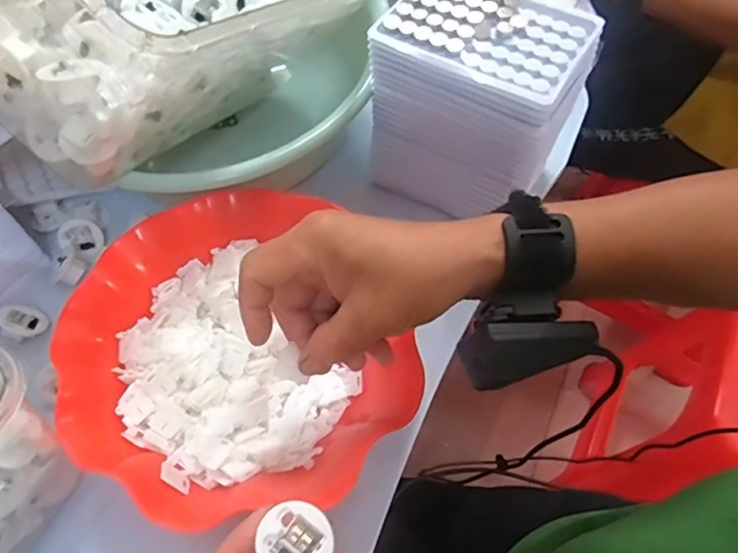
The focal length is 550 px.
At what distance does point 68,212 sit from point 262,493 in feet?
0.982

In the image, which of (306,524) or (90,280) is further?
(90,280)

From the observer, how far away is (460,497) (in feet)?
1.671

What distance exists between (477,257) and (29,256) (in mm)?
351

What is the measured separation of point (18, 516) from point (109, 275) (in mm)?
156

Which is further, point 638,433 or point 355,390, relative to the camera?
point 638,433

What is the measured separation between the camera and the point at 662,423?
3.663 ft

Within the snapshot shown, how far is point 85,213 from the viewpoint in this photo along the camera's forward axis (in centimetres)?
46.6

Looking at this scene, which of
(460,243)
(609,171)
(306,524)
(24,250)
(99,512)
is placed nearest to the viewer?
(306,524)

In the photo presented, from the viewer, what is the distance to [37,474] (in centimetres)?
30.7

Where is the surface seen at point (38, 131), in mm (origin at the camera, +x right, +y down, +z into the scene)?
(-198, -86, 333)

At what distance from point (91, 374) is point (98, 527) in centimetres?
10.1

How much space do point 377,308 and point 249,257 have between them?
0.226 feet

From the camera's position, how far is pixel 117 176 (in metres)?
0.366

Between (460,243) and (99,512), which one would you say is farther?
(99,512)

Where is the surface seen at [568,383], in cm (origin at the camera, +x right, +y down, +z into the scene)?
(40.1, 21.7, 109.9)

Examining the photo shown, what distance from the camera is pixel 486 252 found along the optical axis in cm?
26.5

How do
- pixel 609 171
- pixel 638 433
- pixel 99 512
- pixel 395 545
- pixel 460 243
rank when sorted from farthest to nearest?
pixel 638 433, pixel 609 171, pixel 395 545, pixel 99 512, pixel 460 243

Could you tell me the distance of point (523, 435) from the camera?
104.0cm

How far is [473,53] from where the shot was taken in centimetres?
36.7

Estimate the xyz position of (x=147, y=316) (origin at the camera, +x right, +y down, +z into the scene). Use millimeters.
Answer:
(-157, 29, 386)

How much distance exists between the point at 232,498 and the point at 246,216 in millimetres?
198

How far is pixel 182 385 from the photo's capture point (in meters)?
0.363
